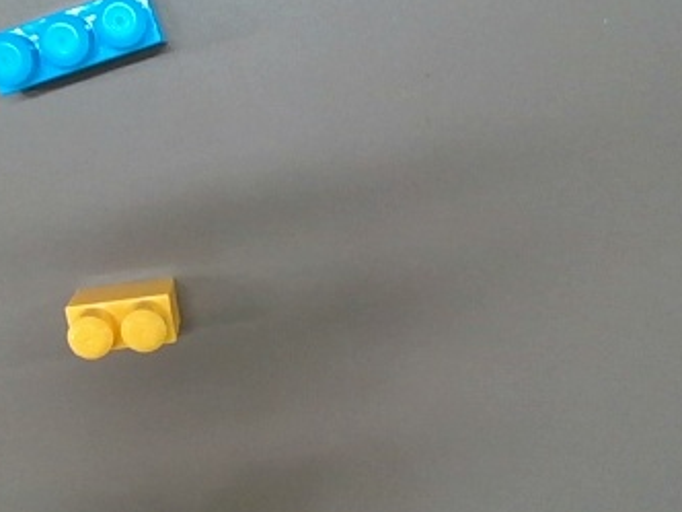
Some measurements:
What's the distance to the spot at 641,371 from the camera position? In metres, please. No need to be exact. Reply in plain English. The distance from the camera to the spot at 641,371 comes out to 0.55 m.
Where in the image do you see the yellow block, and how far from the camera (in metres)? 124,321, 0.45 m
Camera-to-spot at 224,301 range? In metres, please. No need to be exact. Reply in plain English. The spot at 224,301 sits 0.50 m from the camera.
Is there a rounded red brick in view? no
